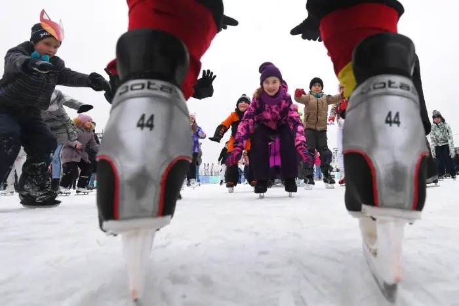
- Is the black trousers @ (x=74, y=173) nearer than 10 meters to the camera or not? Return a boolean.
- true
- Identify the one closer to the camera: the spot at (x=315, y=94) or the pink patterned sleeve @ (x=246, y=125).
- the pink patterned sleeve @ (x=246, y=125)
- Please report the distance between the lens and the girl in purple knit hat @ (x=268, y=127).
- 3.22 meters
